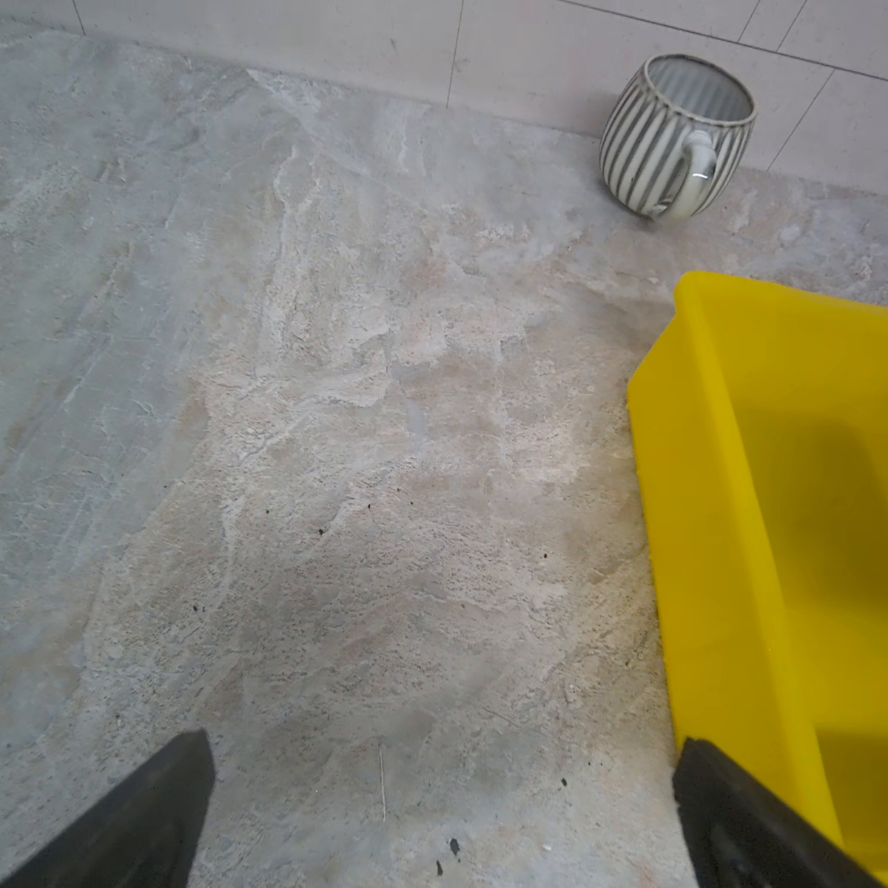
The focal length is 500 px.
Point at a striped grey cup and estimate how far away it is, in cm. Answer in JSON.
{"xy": [683, 115], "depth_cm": 31.4}
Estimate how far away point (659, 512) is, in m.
0.236
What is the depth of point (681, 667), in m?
0.204
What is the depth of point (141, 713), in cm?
18.0
